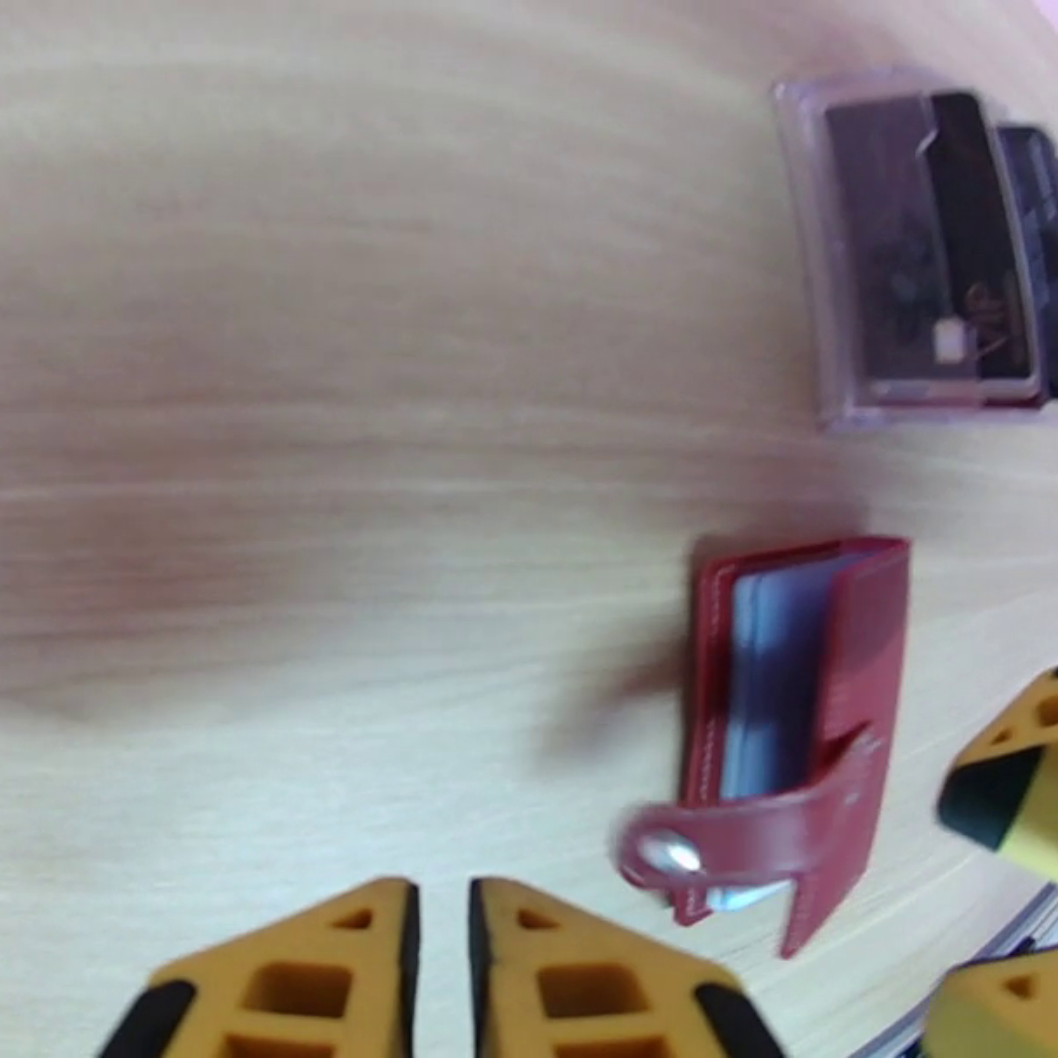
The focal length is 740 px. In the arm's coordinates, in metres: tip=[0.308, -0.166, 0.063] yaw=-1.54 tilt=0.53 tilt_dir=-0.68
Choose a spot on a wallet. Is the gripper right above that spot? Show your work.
Wallet: at (872, 629)
Going straight down, the gripper lands at: (342, 757)
Gap right in the image ~ 0.121 m
Gap up in the image ~ 0.022 m
Image right, in the arm's axes = (cos(yaw), sin(yaw)) = (cos(-1.54), sin(-1.54)) = (0.031, -1.000)
Image up, in the arm's axes = (-sin(yaw), cos(yaw)) = (1.000, 0.031)
Move = gap right * image right + gap up * image up = 0.121 * (0.031, -1.000) + 0.022 * (1.000, 0.031) = (0.026, -0.120) m
New position = tip + move = (0.308, -0.166) + (0.026, -0.120) = (0.334, -0.286) m
Length of the move = sqrt(0.026**2 + (-0.120)**2) = 0.123 m
Lined up (within 0.02 m)? 0.123 >= 0.02, so no
